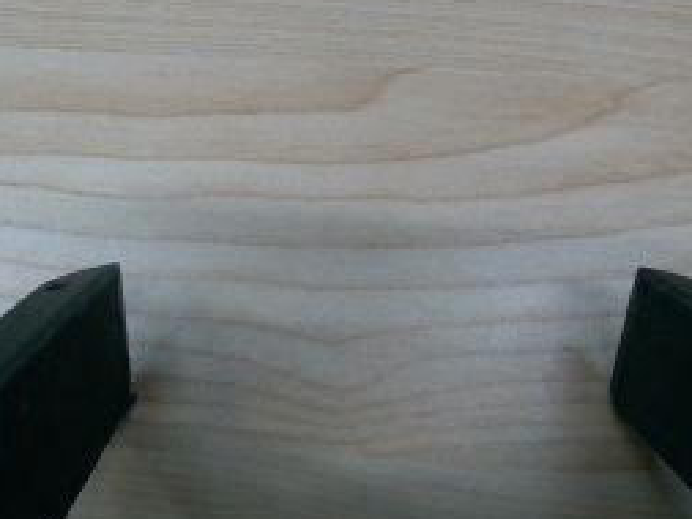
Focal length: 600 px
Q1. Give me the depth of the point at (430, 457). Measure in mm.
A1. Depth: 97 mm.

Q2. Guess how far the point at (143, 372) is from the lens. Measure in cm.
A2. 10.1 cm.

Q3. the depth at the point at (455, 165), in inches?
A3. Approximately 4.9 in.

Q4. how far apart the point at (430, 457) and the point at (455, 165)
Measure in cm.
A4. Roughly 6.0 cm.

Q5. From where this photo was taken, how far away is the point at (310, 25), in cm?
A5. The camera is 14.3 cm from the point at (310, 25).

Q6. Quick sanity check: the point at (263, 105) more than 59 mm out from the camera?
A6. yes

